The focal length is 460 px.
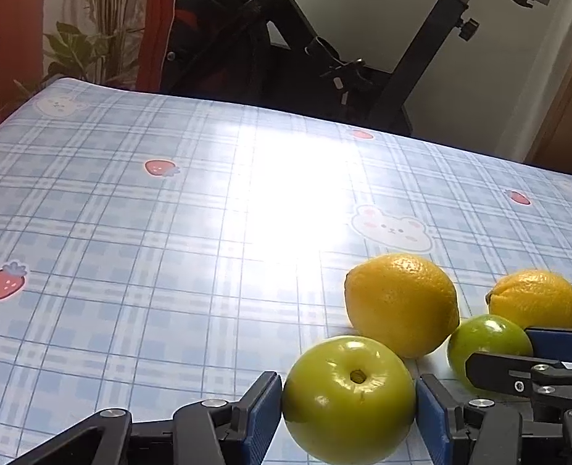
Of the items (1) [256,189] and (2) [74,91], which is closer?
(1) [256,189]

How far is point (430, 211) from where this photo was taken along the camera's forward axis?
37.2 centimetres

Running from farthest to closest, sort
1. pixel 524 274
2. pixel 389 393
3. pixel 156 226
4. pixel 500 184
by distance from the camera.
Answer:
pixel 500 184
pixel 156 226
pixel 524 274
pixel 389 393

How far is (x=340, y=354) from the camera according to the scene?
0.444 feet

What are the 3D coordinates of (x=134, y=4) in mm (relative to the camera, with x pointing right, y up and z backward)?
(-345, 498, -887)

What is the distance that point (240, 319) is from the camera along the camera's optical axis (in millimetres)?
247

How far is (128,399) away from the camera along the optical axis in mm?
196

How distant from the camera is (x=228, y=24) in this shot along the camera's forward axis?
1045 mm

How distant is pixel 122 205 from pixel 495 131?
4.101ft

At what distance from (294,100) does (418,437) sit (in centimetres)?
101.6

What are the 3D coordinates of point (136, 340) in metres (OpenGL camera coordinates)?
(-0.078, -0.054, -0.224)

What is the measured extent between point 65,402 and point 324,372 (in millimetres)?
134

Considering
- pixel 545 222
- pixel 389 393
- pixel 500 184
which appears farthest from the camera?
pixel 500 184

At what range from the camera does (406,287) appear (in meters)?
0.225

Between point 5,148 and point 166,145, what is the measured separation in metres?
0.148

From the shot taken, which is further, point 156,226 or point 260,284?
point 156,226

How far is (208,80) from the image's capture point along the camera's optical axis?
117.2 centimetres

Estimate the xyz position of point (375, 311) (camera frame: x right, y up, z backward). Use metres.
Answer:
(0.045, -0.040, -0.230)

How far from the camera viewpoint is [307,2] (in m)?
1.248

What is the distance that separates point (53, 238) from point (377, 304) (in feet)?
0.669

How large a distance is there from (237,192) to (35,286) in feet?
0.534

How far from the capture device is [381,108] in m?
1.045

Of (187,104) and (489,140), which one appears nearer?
(187,104)
